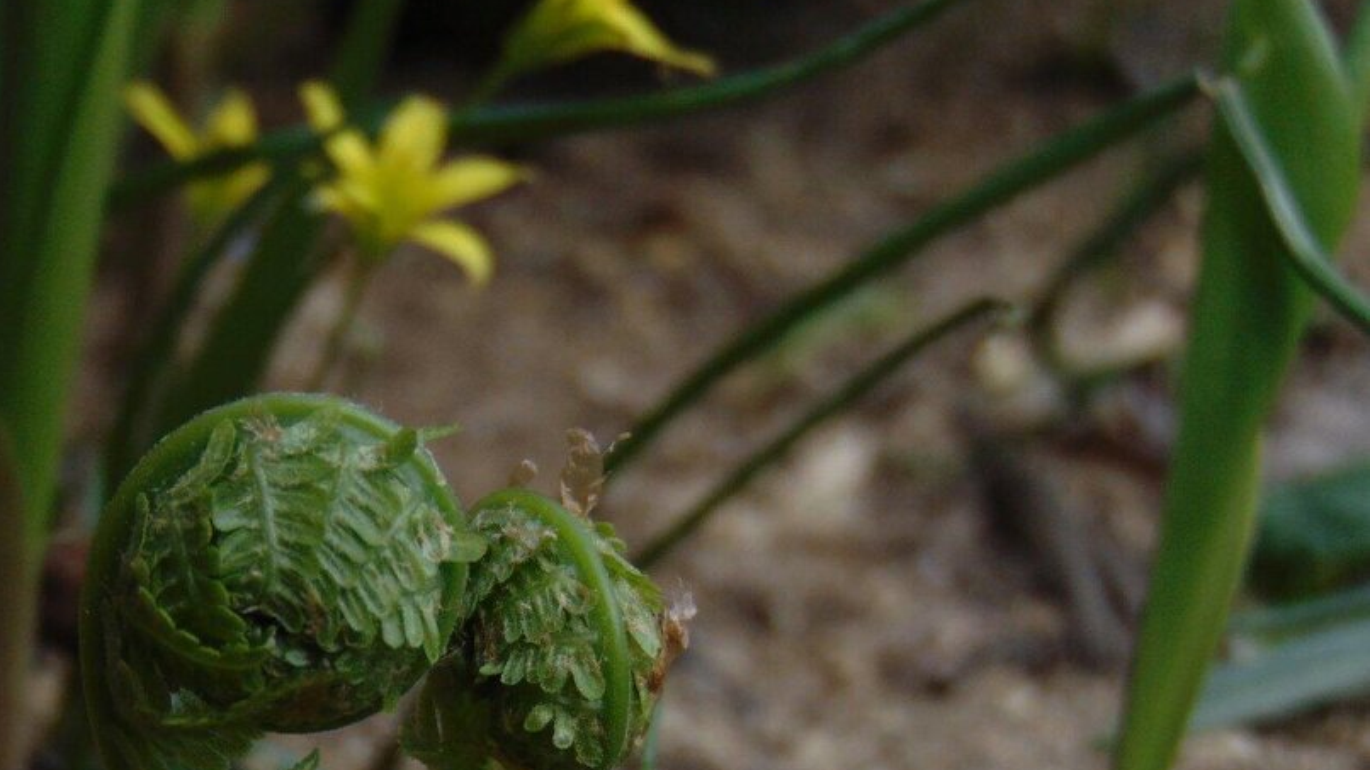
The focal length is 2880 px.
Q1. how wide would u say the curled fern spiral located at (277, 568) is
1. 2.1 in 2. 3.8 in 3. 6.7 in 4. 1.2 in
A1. 4

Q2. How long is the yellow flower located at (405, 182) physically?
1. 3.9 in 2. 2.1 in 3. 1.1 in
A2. 3

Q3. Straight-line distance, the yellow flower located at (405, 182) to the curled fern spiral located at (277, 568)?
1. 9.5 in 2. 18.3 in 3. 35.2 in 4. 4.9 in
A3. 4

